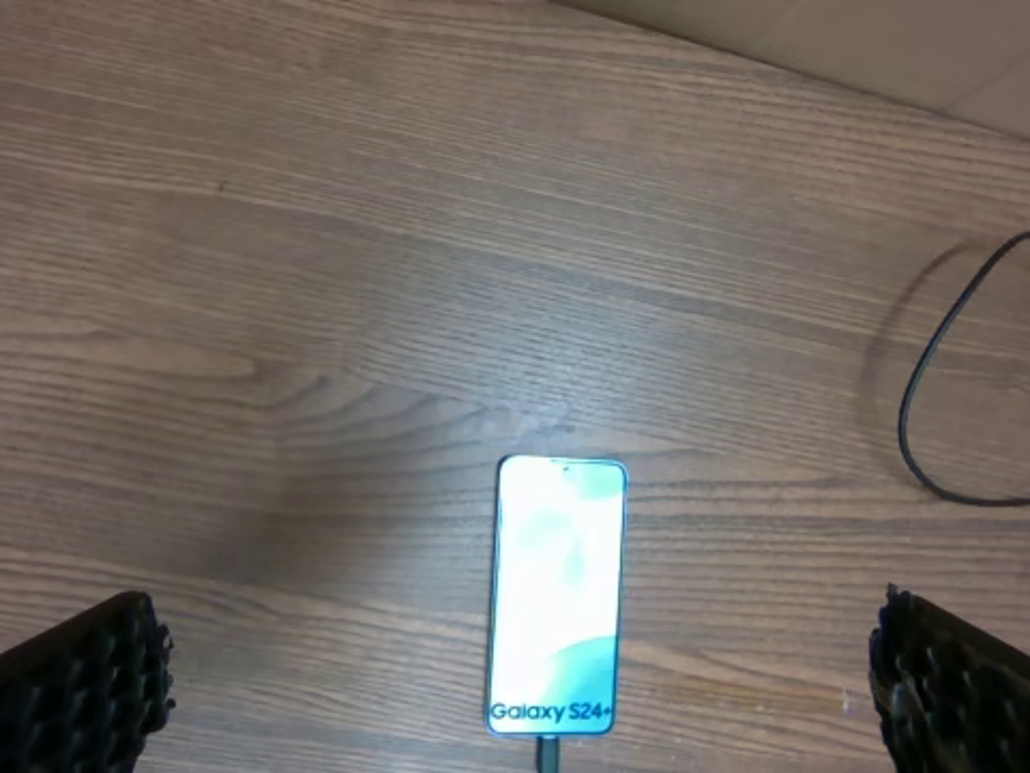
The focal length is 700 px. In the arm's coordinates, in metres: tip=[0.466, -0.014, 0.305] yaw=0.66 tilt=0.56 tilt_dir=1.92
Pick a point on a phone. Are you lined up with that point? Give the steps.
Phone: pixel (563, 494)
Spot straight below the gripper: (397, 486)
Gap right in the picture ~ 0.094 m
Gap up in the picture ~ -0.005 m
Picture right, in the arm's axes = (cos(yaw), sin(yaw)) = (cos(0.66), sin(0.66)) = (0.790, 0.613)
Picture up, in the arm's axes = (-sin(yaw), cos(yaw)) = (-0.613, 0.790)
Move = gap right * picture right + gap up * picture up = 0.094 * (0.790, 0.613) + (-0.005) * (-0.613, 0.790) = (0.077, 0.054) m
Target = tip + move = (0.466, -0.014) + (0.077, 0.054) = (0.543, 0.040) m
Length of the move = sqrt(0.077**2 + 0.054**2) = 0.094 m
Lined up (within 0.02 m)? 0.094 >= 0.02, so no
